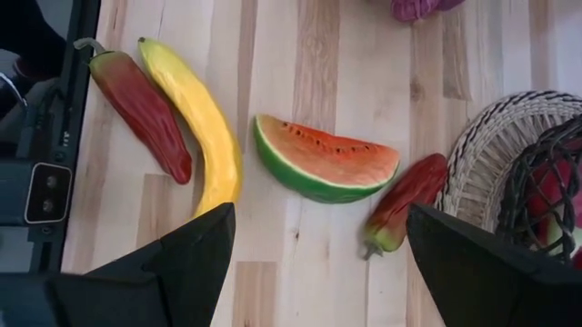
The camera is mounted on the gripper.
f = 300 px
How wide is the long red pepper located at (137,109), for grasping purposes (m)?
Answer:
0.04 m
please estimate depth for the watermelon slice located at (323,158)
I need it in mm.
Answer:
268 mm
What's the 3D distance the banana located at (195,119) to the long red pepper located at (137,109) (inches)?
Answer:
2 in
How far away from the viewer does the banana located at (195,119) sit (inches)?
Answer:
10 in
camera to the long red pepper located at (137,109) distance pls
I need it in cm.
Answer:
24 cm
